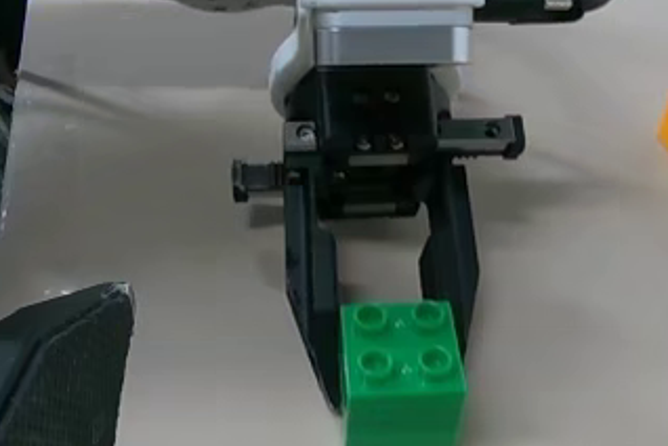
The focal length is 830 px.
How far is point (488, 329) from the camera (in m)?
0.27
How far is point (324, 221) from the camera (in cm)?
29.9
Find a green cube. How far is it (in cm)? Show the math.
Pixel: (404, 381)
Opposite edges: (342, 388), (464, 384)
Apparent span = √((464 - 342)² + (388 - 384)²) = 122 px
Actual span ≈ 3.1 cm
Depth = focal length × actual span / apparent span = 830 × 3.1 / 122 = 21.1 cm
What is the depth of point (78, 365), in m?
0.08
